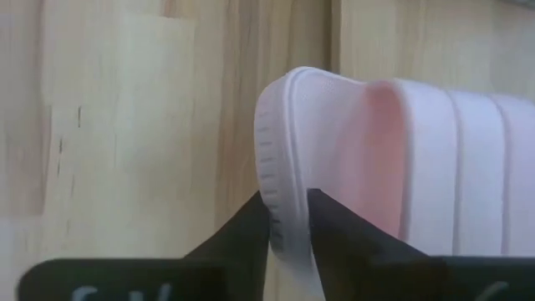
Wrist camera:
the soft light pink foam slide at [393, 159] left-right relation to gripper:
right
